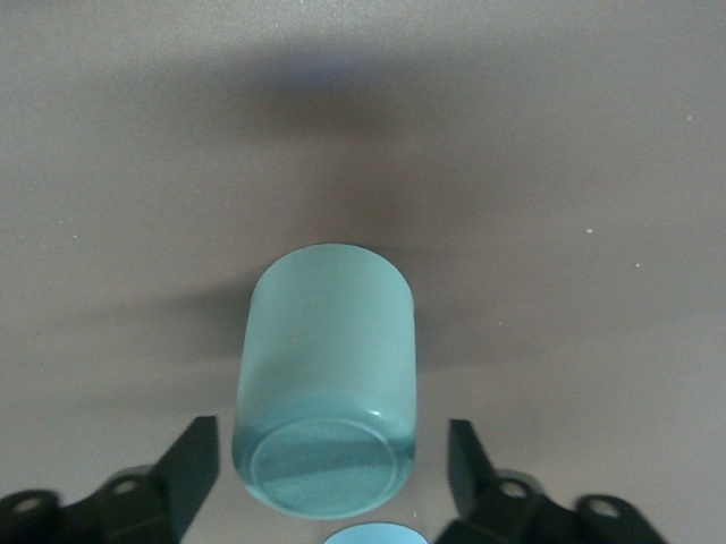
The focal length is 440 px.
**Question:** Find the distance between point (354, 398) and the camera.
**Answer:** Maybe 12.4 centimetres.

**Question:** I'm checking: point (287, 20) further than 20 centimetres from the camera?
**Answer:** no

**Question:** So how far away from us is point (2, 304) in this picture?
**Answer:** About 19.4 centimetres from the camera.

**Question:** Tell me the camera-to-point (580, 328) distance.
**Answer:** The depth is 21.6 centimetres.

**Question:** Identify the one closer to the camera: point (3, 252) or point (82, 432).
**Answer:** Point (3, 252) sits closer.

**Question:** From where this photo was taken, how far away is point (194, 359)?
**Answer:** Roughly 21.3 centimetres.

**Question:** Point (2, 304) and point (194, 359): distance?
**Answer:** About 8.6 centimetres apart.

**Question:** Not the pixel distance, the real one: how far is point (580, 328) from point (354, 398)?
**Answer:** They're about 14.3 centimetres apart.

